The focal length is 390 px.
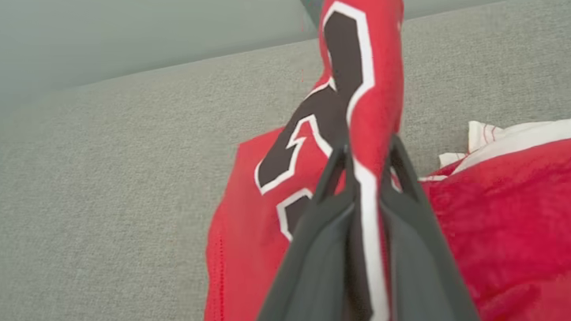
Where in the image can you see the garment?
(362,35)

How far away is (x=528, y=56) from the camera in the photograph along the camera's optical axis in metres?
0.237

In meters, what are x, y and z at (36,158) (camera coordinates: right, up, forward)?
(-0.236, 0.003, 0.417)

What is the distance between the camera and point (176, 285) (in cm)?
27.8

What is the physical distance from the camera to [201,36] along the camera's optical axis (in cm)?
67.1

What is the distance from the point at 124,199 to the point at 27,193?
12.3cm

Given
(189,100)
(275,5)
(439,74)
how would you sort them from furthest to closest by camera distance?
(275,5)
(189,100)
(439,74)

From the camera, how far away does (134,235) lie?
0.313 m

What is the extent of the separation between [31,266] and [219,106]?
0.190 m

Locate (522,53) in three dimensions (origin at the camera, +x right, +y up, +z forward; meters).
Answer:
(0.162, 0.073, 0.240)

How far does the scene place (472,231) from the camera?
7.43 inches

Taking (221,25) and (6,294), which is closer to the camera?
(6,294)

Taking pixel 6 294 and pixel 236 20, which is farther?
pixel 236 20

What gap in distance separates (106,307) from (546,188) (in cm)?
28.6

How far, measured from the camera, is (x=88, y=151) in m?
0.386

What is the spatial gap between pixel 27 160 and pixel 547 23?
480mm

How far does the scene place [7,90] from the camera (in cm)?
91.5

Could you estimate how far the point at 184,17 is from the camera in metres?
0.638
